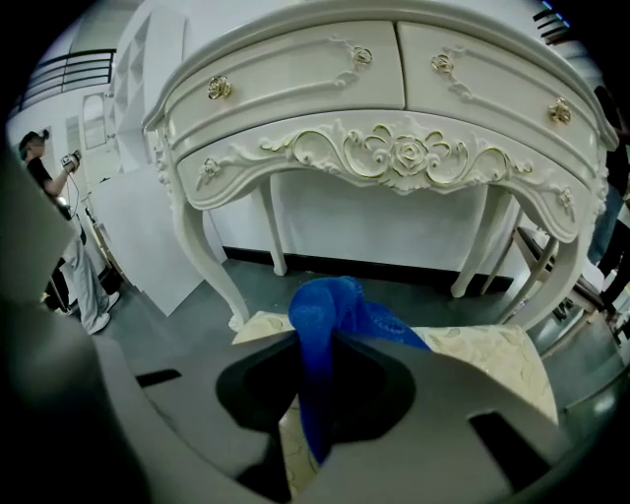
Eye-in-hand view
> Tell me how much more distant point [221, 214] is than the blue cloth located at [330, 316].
About 0.718m.
